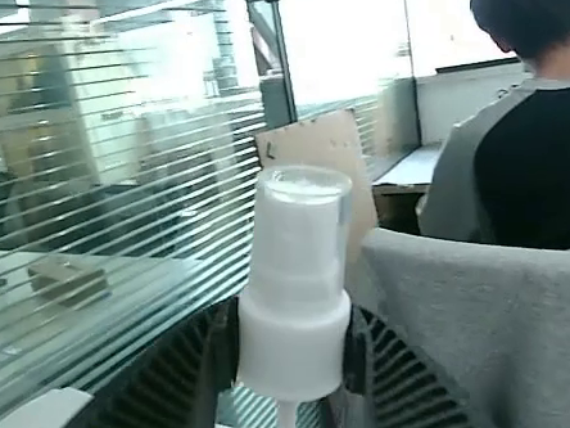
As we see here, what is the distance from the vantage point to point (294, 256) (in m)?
0.120

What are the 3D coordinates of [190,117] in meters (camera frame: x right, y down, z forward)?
(-0.191, -0.195, 1.181)

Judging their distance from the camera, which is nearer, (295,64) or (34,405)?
(34,405)

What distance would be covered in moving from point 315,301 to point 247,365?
23mm

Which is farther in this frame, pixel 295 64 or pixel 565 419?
pixel 295 64

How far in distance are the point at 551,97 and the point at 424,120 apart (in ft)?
4.284

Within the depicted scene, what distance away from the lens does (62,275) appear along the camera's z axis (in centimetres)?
92.7

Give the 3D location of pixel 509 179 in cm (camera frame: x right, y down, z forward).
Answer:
(34.9, -5.4, 89.1)

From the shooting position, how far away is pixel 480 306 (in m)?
0.542

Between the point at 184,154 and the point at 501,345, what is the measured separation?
78.4cm

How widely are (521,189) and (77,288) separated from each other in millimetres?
722

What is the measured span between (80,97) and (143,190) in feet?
0.652

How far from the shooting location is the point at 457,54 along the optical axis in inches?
82.33

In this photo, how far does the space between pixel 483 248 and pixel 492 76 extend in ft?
5.254

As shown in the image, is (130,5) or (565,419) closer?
(565,419)

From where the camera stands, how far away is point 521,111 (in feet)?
2.891

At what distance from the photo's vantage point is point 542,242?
883mm

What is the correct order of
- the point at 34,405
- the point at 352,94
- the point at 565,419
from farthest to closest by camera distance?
the point at 352,94 → the point at 34,405 → the point at 565,419

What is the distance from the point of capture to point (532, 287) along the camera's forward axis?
51.0cm

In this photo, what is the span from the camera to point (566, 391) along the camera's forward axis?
0.512 metres

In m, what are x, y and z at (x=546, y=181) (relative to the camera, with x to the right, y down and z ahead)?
(0.393, -0.048, 0.859)

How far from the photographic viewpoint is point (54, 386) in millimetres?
906

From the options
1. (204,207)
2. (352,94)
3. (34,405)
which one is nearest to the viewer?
(34,405)
